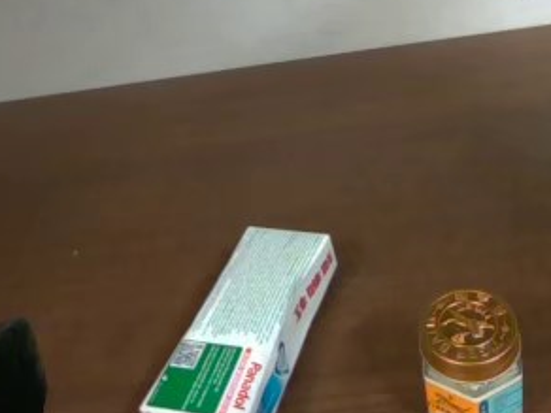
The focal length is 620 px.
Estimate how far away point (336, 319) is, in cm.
32.2
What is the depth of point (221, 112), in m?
0.553
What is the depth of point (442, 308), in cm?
25.1
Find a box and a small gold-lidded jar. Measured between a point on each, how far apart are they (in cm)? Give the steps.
Box: at (210, 406), depth ≈ 25.1 cm
Small gold-lidded jar: at (468, 327), depth ≈ 24.1 cm
Gap in the image plane ≈ 11.0 cm
Depth gap = 25.1 - 24.1 = 1.0 cm
Total distance = sqrt(gap in the image plane^2 + depth gap^2) = sqrt(11.0^2 + 1.0^2) = 11.0 cm
